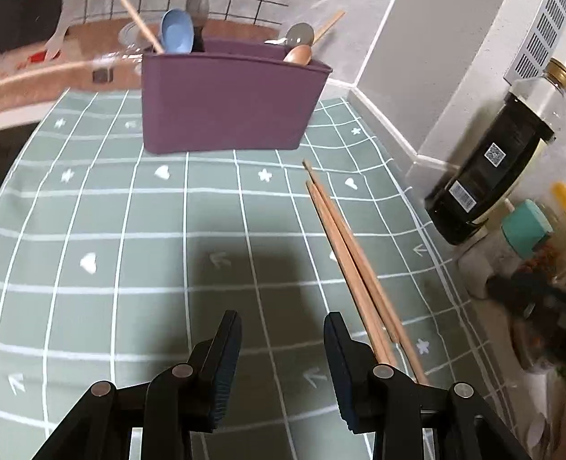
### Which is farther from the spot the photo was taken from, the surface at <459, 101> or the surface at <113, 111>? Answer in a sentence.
In this photo, of the surface at <459, 101> and the surface at <113, 111>, the more distant one is the surface at <113, 111>.

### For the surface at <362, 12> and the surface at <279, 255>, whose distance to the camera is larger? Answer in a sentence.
In this photo, of the surface at <362, 12> and the surface at <279, 255>, the more distant one is the surface at <362, 12>.

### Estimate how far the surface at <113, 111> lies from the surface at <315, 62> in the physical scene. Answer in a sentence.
Taking depth into account, the surface at <315, 62> and the surface at <113, 111> are 0.252 m apart.

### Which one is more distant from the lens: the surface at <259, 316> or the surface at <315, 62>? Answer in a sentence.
Between the surface at <259, 316> and the surface at <315, 62>, the greater distance from the camera belongs to the surface at <315, 62>.

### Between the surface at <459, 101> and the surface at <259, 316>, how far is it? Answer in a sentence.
The real-world distance between the surface at <259, 316> and the surface at <459, 101> is approximately 0.297 m.

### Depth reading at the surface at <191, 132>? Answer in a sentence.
The camera depth at the surface at <191, 132> is 0.247 m.

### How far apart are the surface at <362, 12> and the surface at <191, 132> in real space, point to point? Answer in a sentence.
The distance of the surface at <362, 12> from the surface at <191, 132> is about 0.312 m.

